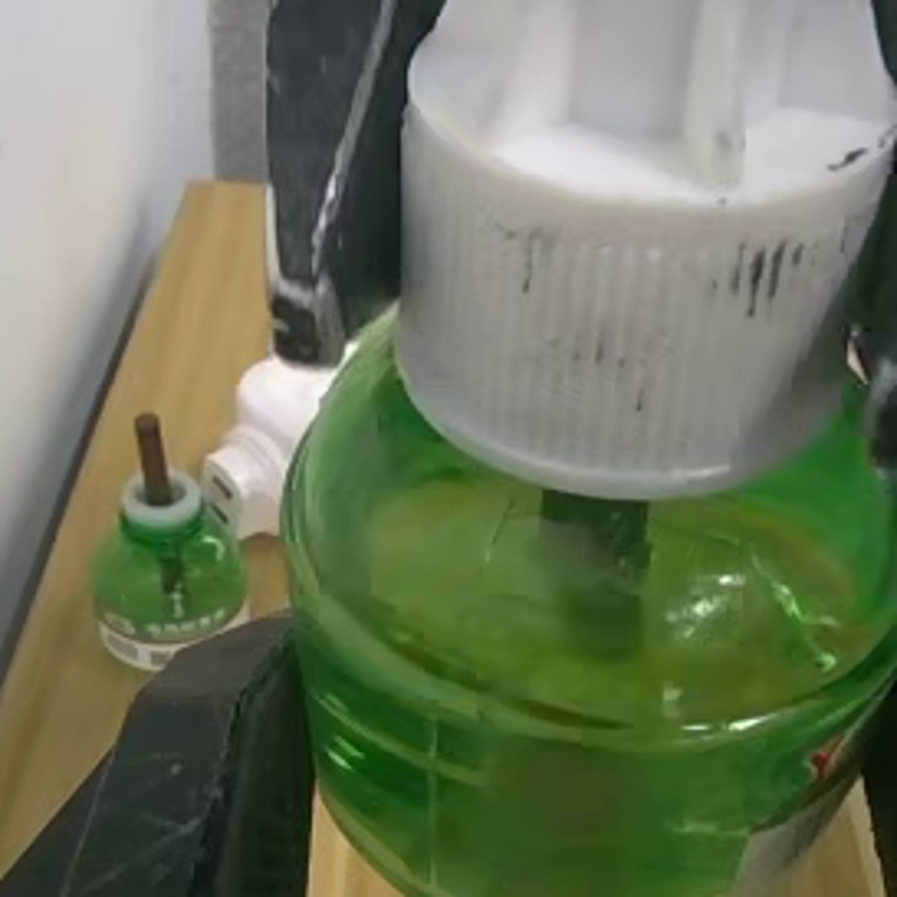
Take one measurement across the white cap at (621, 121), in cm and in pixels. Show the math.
Actual size ≈ 2.2 cm
Opposite edges: (409, 115), (895, 131)
Apparent size = sqrt((895 - 409)^2 + (131 - 115)^2) = 486 px
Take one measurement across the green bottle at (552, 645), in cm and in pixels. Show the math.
Actual size ≈ 3.7 cm
Opposite edges: (297, 615), (884, 686)
Apparent size = sqrt((884 - 297)^2 + (686 - 615)^2) = 591 px
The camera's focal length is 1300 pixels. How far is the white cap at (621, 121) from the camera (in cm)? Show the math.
Depth = focal length * actual size / apparent size = 1300 * 2.2 / 486 = 5.9 cm
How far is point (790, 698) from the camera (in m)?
0.076
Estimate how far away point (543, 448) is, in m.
0.065
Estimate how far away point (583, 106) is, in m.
0.059
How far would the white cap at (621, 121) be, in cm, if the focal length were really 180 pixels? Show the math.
Depth = focal length * actual size / apparent size = 180 * 2.2 / 486 = 0.8 cm
